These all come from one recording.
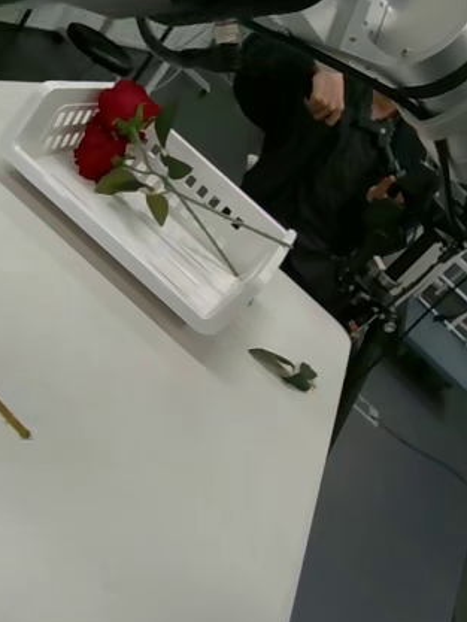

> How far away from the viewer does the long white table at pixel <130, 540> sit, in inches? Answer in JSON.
{"estimate_in": 18.5}
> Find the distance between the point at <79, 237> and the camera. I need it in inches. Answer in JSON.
{"estimate_in": 28.6}
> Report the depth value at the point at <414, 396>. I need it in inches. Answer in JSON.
{"estimate_in": 133.0}
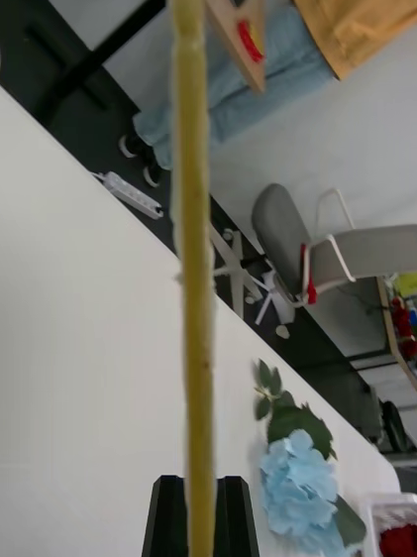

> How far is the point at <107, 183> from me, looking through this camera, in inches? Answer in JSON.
{"estimate_in": 61.7}
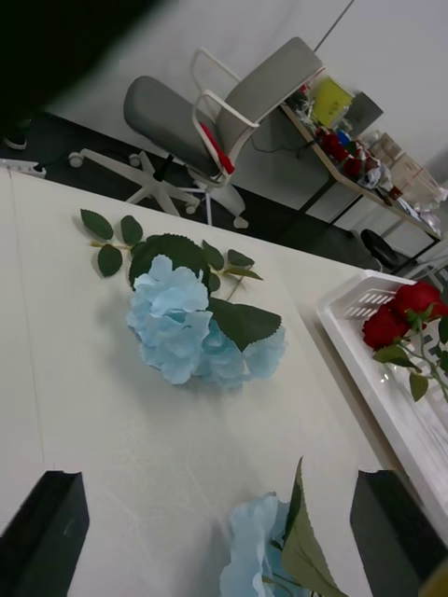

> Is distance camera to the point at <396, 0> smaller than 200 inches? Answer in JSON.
{"estimate": true}
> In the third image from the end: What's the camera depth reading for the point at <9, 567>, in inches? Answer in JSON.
{"estimate_in": 15.3}
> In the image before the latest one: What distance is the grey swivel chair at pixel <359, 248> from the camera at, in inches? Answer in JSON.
{"estimate_in": 70.7}
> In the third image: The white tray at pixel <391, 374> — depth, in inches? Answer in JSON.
{"estimate_in": 26.4}
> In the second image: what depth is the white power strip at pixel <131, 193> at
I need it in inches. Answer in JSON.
{"estimate_in": 65.1}
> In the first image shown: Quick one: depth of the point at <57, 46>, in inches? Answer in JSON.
{"estimate_in": 141.4}
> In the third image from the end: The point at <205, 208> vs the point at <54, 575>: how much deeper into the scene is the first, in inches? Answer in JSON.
{"estimate_in": 20.3}
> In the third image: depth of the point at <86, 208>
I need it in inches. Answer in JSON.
{"estimate_in": 17.6}
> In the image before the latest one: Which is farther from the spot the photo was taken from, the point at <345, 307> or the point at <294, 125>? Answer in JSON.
{"estimate": "point at <345, 307>"}
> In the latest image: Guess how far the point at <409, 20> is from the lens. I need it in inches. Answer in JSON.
{"estimate_in": 81.5}
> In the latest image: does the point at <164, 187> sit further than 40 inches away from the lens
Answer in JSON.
{"estimate": true}
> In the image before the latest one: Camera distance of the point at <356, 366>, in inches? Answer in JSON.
{"estimate_in": 144.8}
